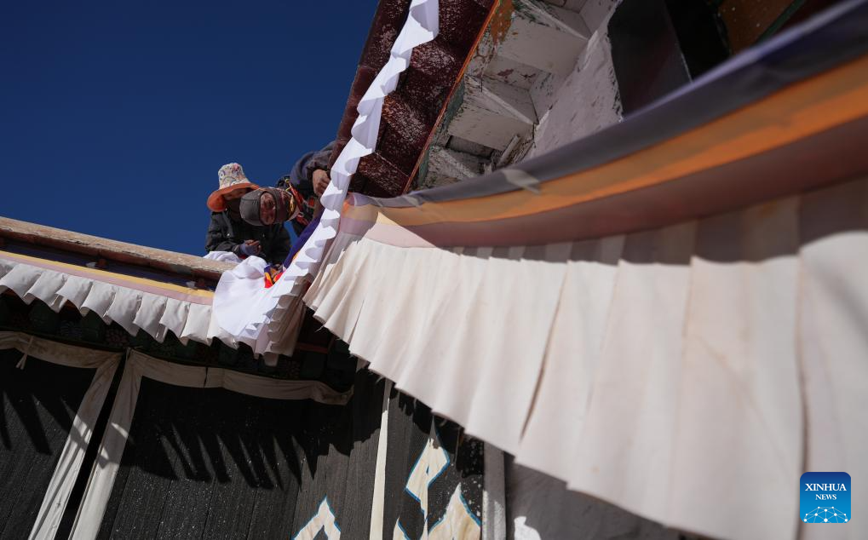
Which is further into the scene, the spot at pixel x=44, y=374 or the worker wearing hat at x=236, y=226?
the worker wearing hat at x=236, y=226
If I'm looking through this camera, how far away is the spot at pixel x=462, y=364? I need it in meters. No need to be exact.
1.33 m
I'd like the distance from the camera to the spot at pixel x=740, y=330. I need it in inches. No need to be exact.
41 in
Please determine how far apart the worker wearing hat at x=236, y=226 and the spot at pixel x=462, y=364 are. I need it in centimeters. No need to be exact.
298 cm
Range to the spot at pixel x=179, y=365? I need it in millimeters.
3113 mm
